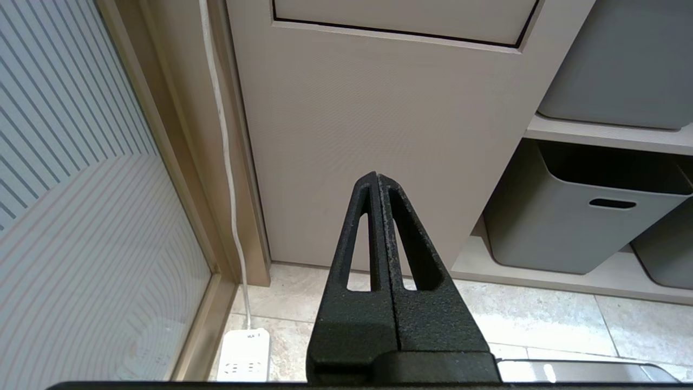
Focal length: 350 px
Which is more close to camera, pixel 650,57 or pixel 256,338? pixel 650,57
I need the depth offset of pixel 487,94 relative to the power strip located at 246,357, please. -23.6 cm
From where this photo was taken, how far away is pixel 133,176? 42.7 cm
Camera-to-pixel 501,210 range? 82.0 cm
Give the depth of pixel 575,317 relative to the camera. 80.7 cm
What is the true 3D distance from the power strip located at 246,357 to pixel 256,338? 4.1 cm
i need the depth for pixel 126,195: 41.7 cm
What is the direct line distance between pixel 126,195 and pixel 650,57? 67.4 cm
